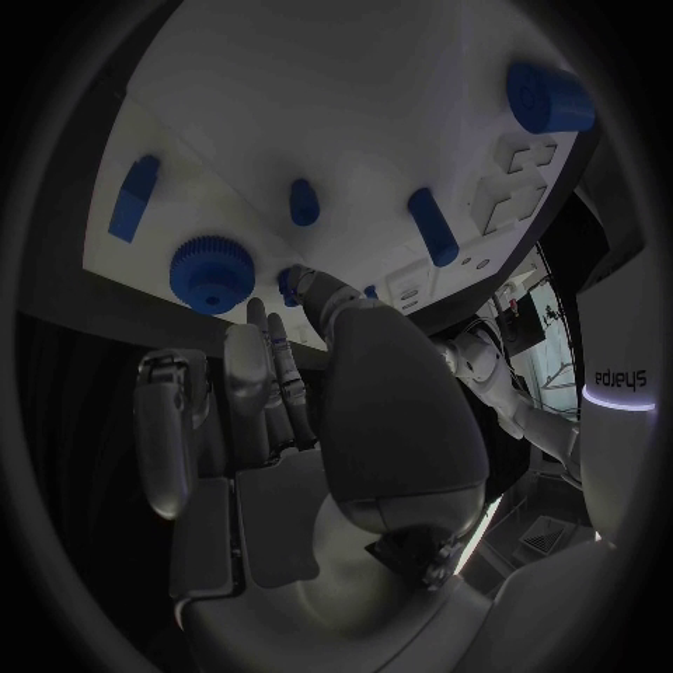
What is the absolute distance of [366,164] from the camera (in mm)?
82

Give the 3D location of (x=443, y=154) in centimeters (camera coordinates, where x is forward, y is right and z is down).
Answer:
(7.9, 6.5, -8.3)

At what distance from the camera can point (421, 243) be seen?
6.48 inches

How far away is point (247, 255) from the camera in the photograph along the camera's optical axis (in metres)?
0.119

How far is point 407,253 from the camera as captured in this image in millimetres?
175

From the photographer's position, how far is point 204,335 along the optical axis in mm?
198

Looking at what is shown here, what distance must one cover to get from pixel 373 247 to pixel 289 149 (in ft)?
0.303

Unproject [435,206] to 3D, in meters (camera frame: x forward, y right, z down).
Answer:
(0.092, 0.061, -0.060)

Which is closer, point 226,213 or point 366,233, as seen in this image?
point 226,213

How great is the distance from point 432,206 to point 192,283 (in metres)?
0.153

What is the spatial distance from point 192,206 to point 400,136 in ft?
0.359

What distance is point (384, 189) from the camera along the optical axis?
0.098 meters

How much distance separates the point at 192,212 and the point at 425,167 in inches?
5.22

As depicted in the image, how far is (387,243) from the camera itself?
5.54 inches

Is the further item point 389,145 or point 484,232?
point 484,232

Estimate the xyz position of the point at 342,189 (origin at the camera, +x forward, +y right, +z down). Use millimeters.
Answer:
(93, 7, -64)

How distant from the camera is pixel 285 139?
6.2 cm

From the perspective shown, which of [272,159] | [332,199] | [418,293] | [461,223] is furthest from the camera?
[418,293]

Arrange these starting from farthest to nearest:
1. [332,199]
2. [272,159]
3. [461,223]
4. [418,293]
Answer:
[418,293] → [461,223] → [332,199] → [272,159]

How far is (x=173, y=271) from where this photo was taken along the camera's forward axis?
3.70 inches

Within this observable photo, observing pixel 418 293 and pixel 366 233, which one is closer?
pixel 366 233

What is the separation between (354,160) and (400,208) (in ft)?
0.161
